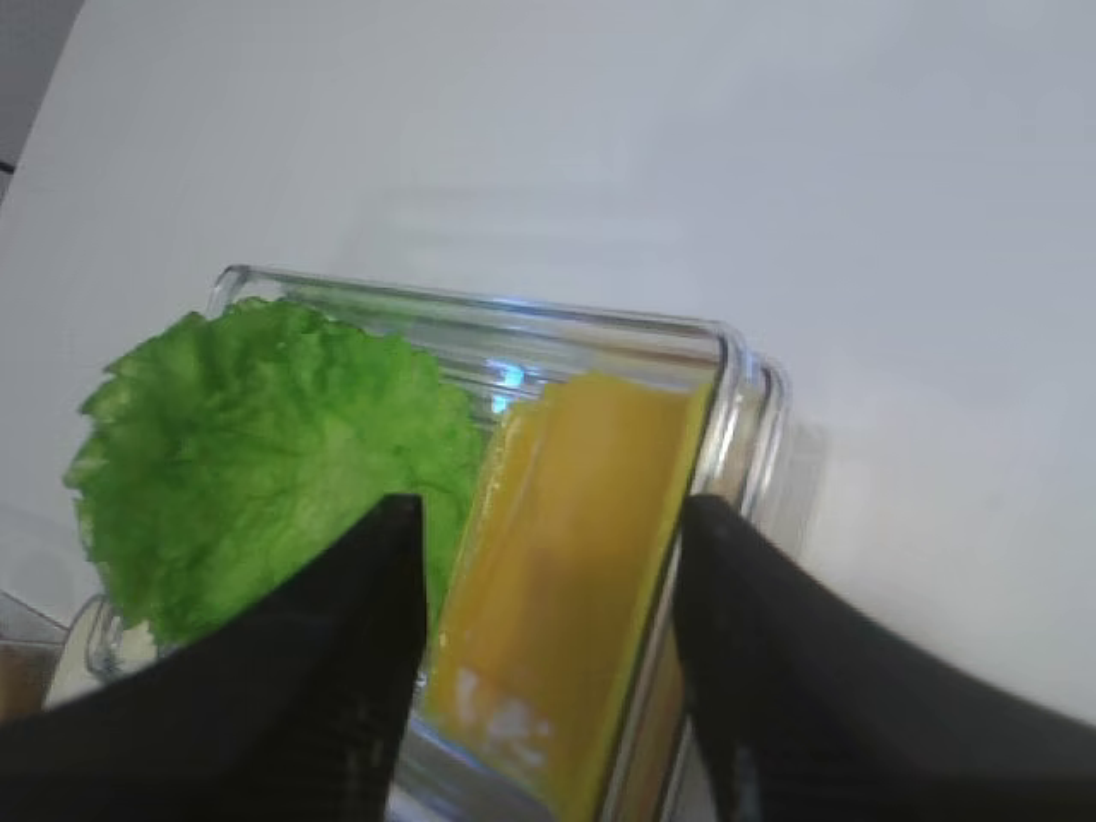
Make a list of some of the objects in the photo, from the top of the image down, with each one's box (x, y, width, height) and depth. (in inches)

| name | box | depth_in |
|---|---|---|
| clear plastic container | [209, 265, 579, 557] | 9.8 |
| green lettuce leaf | [65, 298, 418, 346] | 10.7 |

